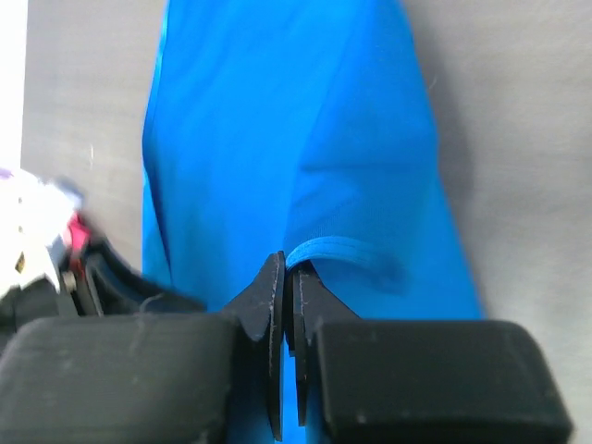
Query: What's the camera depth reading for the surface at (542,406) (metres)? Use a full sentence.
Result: The range from the camera to the surface at (542,406) is 0.029 m.
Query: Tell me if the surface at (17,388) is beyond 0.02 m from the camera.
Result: Yes.
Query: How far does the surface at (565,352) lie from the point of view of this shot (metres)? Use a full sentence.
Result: The depth of the surface at (565,352) is 0.200 m.
